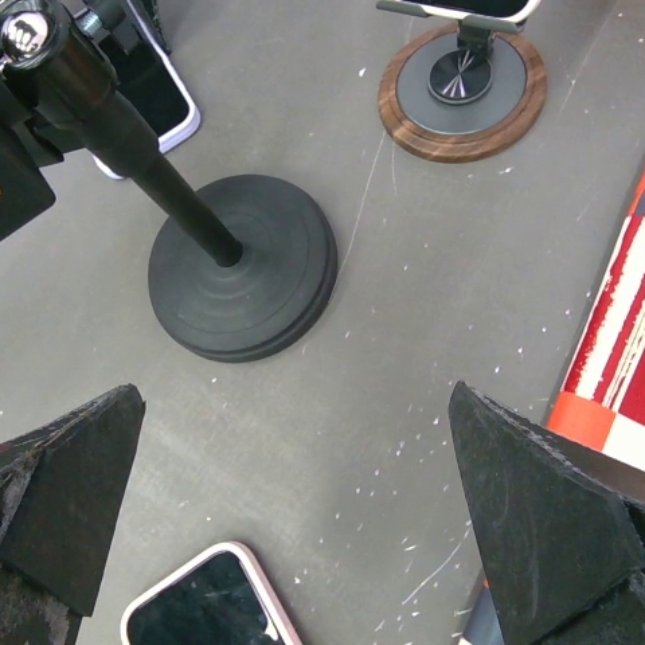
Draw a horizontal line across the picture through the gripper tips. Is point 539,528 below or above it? Below.
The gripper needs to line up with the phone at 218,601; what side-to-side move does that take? Left: 3.9cm.
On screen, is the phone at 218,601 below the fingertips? Yes.
